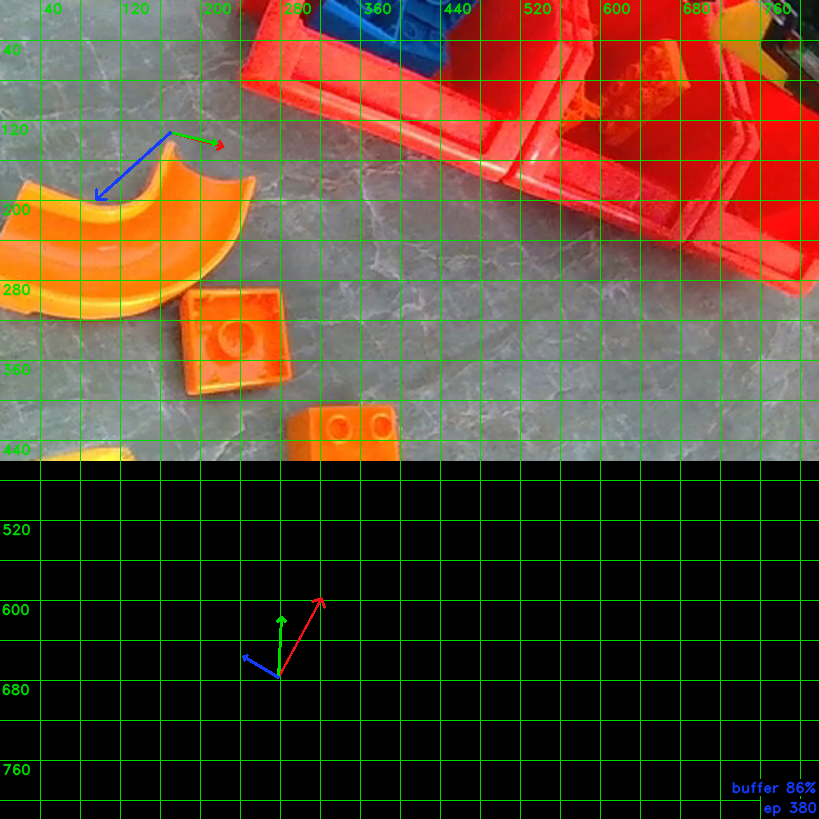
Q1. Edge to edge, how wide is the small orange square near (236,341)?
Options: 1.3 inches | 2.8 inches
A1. 1.3 inches

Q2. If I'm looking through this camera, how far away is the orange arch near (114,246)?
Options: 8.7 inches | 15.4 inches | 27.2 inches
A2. 8.7 inches

